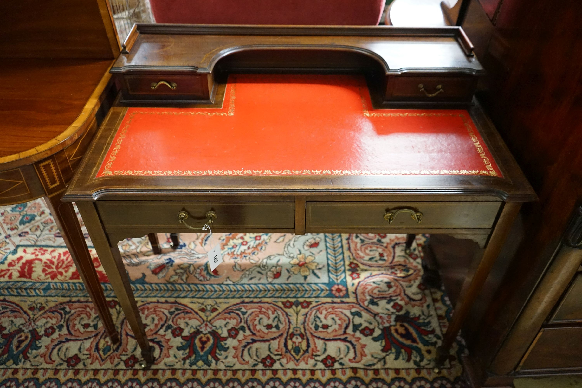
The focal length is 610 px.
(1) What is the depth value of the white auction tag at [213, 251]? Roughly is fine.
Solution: 125 centimeters
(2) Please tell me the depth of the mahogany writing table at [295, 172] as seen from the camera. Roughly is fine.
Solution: 115 centimeters
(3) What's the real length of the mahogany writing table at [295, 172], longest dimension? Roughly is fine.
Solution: 87 centimeters
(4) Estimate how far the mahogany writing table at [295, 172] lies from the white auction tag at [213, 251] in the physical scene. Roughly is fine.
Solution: 25 centimeters
